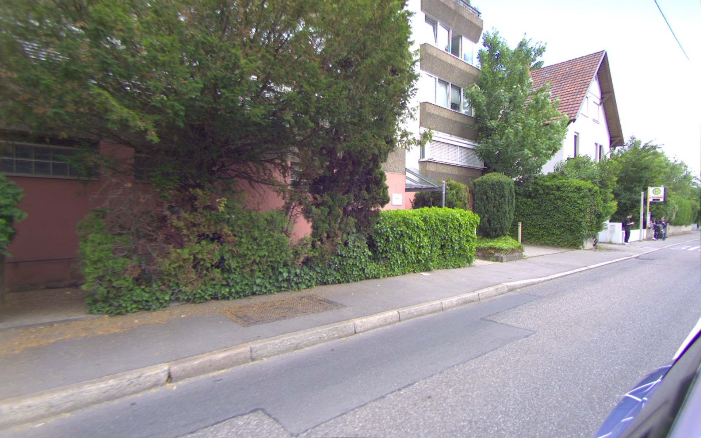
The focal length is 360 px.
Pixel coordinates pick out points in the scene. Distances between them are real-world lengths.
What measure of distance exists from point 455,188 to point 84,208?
1209cm

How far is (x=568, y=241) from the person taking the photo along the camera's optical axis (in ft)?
55.6

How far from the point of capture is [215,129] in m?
4.42

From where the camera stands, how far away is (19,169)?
6.42 metres

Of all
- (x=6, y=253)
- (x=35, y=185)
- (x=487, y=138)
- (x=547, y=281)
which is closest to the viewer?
(x=6, y=253)

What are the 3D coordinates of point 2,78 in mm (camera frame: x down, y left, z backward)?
(-1177, 3076, -3248)

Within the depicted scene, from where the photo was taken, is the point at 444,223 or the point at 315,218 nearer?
the point at 315,218

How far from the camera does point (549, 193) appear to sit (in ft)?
58.2

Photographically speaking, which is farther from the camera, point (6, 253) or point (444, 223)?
point (444, 223)

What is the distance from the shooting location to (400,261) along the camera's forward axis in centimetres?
841

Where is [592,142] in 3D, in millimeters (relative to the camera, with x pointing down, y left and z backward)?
(-5015, -17699, -26017)

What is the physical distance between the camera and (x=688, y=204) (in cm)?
3215

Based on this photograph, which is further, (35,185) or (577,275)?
(577,275)

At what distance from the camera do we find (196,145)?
600 centimetres

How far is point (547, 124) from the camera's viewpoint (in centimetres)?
2010

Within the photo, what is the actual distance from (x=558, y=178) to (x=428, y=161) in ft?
21.4

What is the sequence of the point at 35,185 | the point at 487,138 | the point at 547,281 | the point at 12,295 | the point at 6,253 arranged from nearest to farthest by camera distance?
1. the point at 6,253
2. the point at 12,295
3. the point at 35,185
4. the point at 547,281
5. the point at 487,138

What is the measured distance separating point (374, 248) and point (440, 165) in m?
10.9

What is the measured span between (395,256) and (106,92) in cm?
630

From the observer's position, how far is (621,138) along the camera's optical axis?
1151 inches

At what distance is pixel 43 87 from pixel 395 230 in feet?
21.2

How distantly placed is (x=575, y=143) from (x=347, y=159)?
22817 mm

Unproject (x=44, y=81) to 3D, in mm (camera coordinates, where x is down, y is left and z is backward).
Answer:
(-1123, 2630, -3167)
